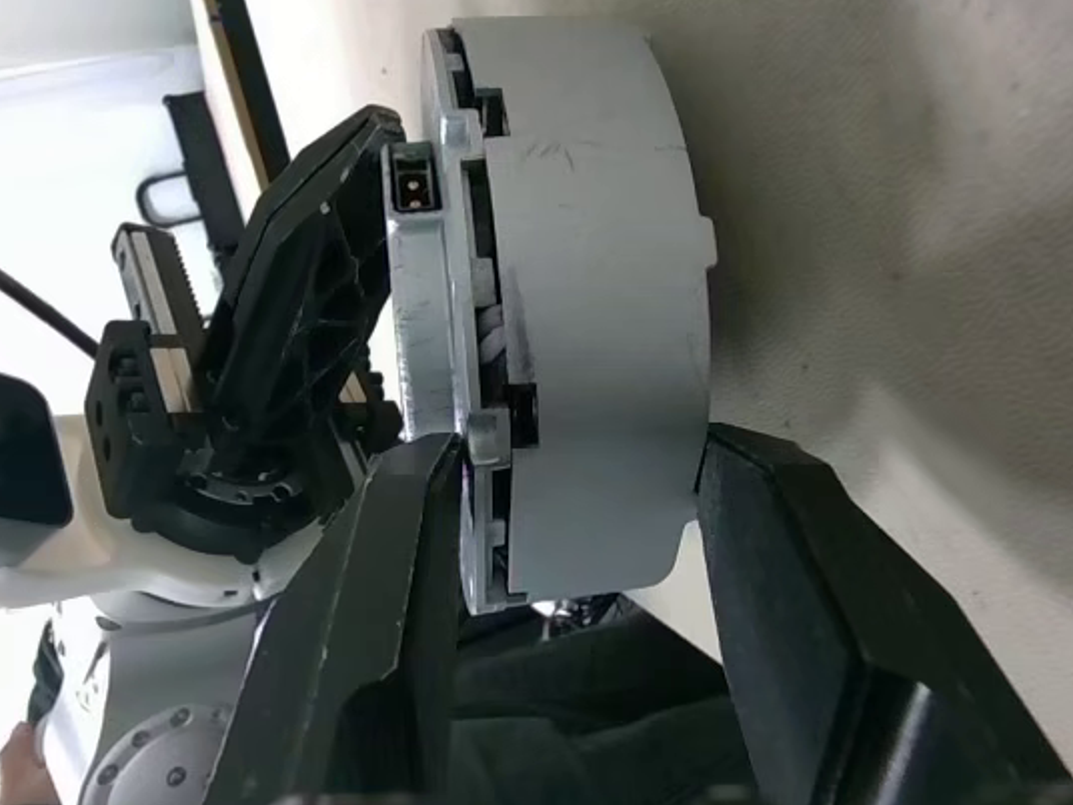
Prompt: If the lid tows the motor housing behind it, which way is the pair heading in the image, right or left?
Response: left

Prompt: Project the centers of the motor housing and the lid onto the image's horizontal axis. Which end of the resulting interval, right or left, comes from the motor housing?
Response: right

